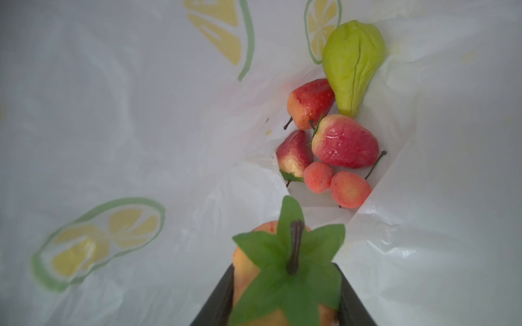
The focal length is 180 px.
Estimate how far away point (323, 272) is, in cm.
7.5
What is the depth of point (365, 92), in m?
0.216
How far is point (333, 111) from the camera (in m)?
0.242
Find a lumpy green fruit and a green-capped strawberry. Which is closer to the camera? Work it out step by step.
Lumpy green fruit: at (351, 64), depth ≈ 19.5 cm
Green-capped strawberry: at (288, 254), depth ≈ 7.8 cm
Compare the depths: 7.8 < 19.5
Closer: green-capped strawberry
